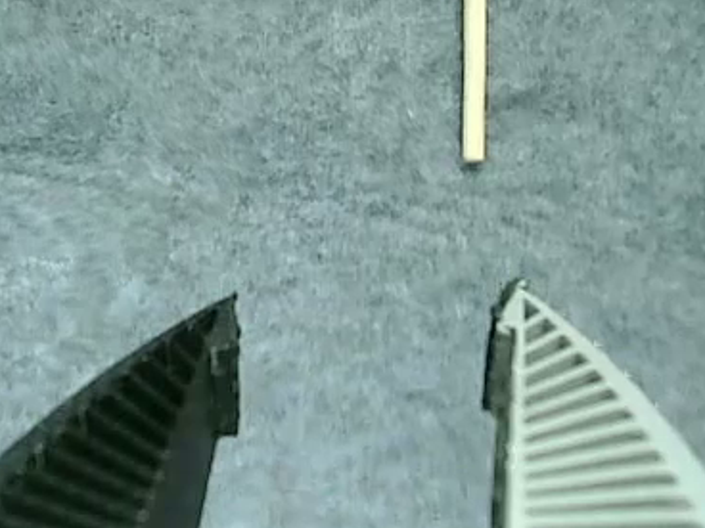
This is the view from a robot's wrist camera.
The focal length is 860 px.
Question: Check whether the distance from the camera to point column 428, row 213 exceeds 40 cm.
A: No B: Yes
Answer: A: No

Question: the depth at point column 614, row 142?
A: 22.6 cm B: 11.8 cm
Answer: A: 22.6 cm

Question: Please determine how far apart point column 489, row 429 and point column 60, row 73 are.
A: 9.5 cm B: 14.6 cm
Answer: B: 14.6 cm

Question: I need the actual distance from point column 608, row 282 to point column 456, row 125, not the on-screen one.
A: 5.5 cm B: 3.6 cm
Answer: A: 5.5 cm

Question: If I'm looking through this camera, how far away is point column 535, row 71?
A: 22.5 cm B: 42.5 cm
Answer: A: 22.5 cm

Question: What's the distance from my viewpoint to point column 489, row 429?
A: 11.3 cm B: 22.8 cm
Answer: B: 22.8 cm

